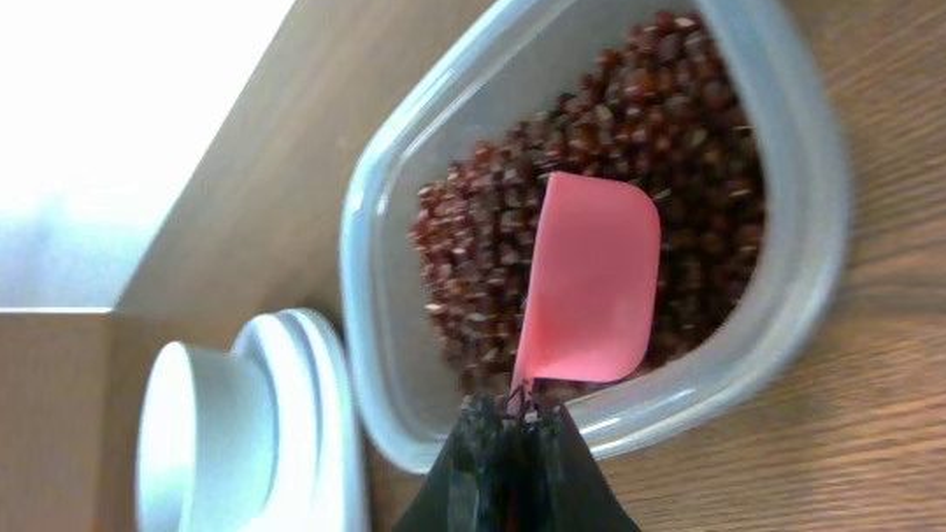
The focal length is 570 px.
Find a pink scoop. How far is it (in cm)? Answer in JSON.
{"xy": [595, 257], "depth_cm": 11.0}
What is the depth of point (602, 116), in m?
0.162
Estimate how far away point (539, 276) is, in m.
0.107
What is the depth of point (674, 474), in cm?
18.4
